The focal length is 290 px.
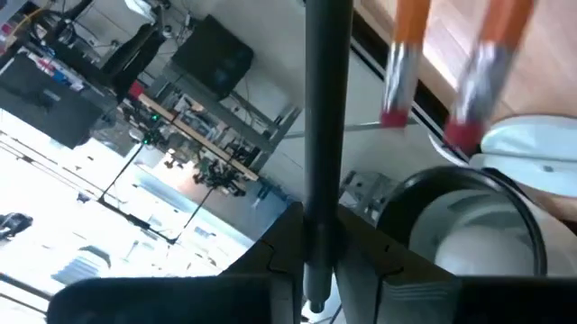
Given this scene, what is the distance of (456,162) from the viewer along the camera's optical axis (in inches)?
11.39

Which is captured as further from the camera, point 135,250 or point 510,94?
point 135,250

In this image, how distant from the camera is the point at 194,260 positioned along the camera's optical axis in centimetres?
408.8

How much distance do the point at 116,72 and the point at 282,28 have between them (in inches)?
64.29

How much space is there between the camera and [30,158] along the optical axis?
3390 mm

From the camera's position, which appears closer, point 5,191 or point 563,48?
point 563,48

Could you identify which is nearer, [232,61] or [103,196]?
[232,61]

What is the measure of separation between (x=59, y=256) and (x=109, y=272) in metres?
0.608

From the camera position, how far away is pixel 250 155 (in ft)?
10.167

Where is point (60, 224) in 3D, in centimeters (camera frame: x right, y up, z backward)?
(-283.8, -73.5, -355.9)

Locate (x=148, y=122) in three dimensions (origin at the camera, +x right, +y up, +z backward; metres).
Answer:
(-1.429, 0.423, -2.910)

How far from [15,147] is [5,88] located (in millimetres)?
1466

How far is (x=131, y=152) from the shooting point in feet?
11.292

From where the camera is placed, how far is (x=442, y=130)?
0.273 metres

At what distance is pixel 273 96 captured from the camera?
115.11 inches

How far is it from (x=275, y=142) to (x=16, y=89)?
84.57 inches

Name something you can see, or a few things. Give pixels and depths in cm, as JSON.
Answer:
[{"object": "dark pen", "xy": [323, 135], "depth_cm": 7.6}]

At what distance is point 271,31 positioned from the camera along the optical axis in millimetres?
1929
